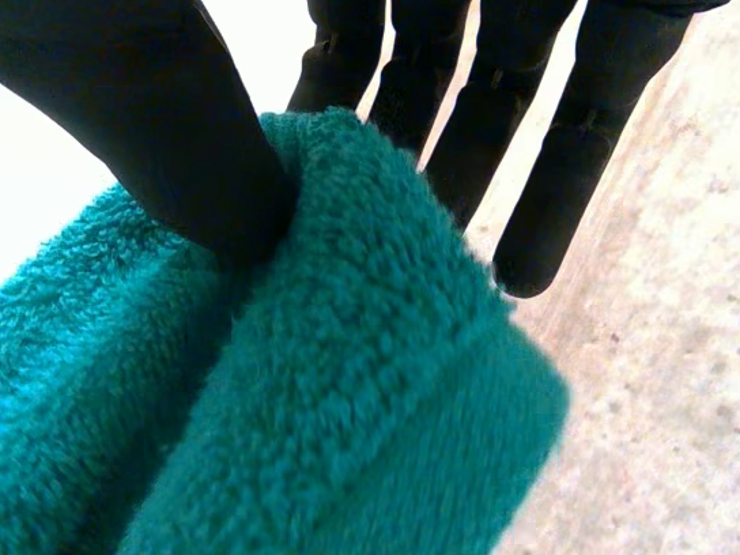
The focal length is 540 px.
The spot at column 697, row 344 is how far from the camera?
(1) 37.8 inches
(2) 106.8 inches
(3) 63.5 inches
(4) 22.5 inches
4
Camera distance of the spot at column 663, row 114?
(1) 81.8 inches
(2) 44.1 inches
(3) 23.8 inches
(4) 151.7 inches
3
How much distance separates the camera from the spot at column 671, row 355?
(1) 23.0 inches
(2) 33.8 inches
1
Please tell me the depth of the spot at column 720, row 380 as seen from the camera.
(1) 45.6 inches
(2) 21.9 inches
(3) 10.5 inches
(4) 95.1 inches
2
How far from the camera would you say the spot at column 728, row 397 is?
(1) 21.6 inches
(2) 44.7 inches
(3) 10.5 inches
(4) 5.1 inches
1
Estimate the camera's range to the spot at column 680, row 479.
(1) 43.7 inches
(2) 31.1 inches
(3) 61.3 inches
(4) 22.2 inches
4
